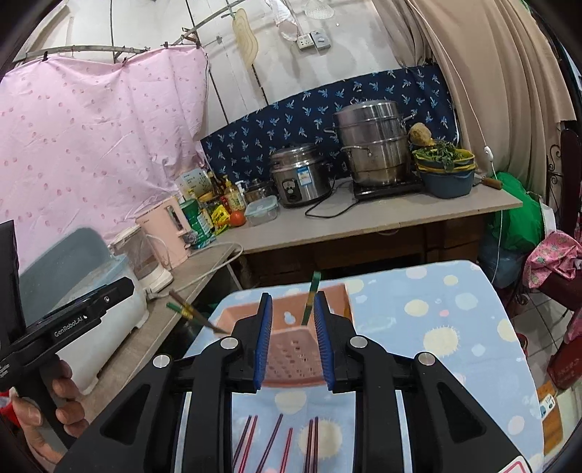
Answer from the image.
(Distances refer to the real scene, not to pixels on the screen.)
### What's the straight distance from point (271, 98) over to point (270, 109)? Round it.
0.14 m

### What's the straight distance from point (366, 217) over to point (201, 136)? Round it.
1.14 m

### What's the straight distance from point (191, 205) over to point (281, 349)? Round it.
0.79 m

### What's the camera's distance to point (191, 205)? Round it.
0.88 m

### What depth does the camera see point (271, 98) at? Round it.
1.11 m

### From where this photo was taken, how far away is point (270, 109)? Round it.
1.05 m

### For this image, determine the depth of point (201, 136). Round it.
1.23 m

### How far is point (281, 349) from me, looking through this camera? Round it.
0.27 m

